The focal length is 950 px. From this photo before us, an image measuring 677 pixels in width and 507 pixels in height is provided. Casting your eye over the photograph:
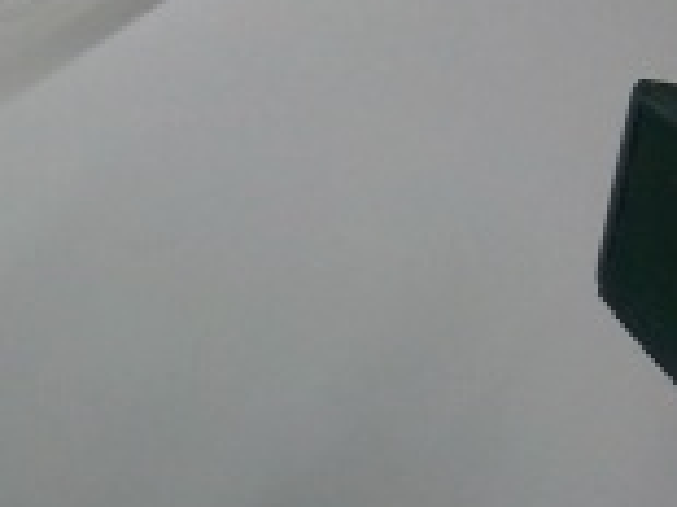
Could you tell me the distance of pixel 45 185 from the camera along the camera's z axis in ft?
0.64

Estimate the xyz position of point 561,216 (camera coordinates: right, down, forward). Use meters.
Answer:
(0.045, -0.008, 0.205)

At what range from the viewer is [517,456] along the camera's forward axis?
167 mm

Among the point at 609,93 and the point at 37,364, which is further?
the point at 609,93

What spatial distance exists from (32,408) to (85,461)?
0.045 feet

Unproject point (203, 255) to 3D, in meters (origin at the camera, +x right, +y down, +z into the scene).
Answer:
(-0.027, 0.000, 0.188)

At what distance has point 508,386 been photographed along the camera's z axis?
17.6 cm

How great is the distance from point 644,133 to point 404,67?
143mm

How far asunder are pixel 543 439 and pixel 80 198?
100mm

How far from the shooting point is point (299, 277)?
18.7cm

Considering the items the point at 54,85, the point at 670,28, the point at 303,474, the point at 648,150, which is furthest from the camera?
the point at 670,28

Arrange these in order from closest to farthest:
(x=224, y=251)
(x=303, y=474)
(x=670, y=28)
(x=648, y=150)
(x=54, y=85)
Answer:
(x=648, y=150) < (x=303, y=474) < (x=224, y=251) < (x=54, y=85) < (x=670, y=28)

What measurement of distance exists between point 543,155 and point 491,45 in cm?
4.0

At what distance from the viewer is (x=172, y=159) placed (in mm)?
204

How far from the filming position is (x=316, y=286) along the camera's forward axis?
0.610 ft

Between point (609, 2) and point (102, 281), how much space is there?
15.9 centimetres

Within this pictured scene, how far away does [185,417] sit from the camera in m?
0.16

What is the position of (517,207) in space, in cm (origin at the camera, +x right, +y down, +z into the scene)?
(3.6, -1.0, 20.6)

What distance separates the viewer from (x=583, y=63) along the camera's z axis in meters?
0.24

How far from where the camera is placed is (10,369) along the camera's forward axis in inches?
6.50

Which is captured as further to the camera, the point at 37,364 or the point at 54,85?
the point at 54,85

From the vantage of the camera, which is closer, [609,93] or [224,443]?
[224,443]

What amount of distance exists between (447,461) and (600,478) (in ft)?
0.08
